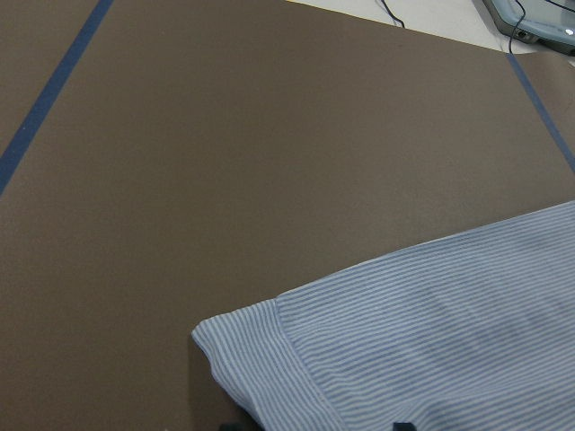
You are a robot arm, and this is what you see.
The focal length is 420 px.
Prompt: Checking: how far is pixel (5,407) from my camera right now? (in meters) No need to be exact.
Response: 0.16 m

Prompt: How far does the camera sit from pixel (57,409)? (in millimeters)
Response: 163 mm

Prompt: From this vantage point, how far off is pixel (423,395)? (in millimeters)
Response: 195 mm

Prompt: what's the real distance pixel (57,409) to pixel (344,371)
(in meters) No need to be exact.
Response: 0.12 m

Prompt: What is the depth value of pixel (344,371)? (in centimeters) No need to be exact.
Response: 19 cm

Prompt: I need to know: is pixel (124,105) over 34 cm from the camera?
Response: no

